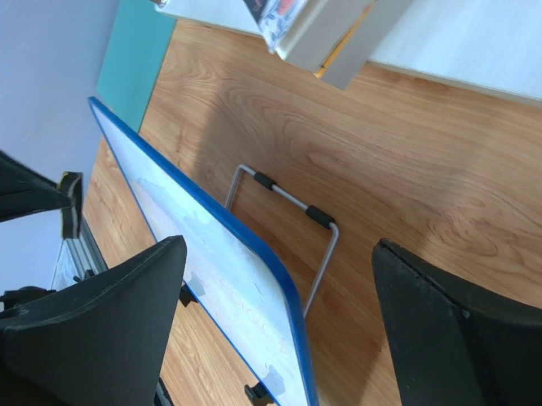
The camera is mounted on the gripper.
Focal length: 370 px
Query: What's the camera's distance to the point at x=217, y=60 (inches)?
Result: Roughly 18in
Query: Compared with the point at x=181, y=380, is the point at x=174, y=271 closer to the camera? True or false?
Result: True
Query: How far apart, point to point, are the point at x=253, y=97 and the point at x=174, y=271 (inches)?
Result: Roughly 12in
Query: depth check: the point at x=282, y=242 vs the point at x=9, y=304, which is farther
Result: The point at x=9, y=304
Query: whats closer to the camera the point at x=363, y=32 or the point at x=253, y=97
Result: The point at x=363, y=32
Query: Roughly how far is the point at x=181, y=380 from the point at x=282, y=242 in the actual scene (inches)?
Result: Roughly 10in
